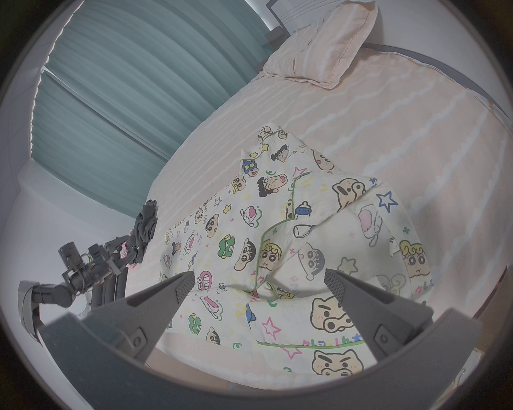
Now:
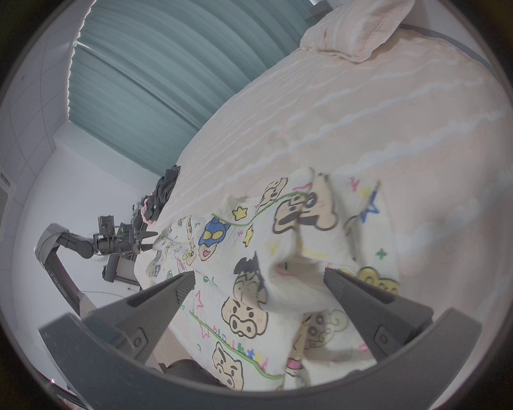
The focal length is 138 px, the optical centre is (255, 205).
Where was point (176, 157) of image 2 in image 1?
[146, 192]
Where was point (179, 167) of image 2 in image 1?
[154, 202]
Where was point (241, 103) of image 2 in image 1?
[218, 130]
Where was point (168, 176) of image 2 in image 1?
[146, 213]
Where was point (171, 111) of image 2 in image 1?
[137, 144]
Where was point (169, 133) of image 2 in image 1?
[136, 168]
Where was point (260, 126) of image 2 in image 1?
[257, 151]
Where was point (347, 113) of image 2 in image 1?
[341, 136]
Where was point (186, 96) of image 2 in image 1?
[153, 128]
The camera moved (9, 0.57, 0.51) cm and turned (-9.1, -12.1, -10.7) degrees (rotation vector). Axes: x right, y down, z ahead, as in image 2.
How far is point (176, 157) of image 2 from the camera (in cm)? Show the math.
Match in image 1: (146, 192)
Lens distortion: too large to triangulate
Estimated depth ≈ 197.9 cm
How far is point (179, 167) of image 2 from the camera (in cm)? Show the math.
Match in image 1: (154, 202)
Lens distortion: too large to triangulate
Estimated depth ≈ 93.0 cm
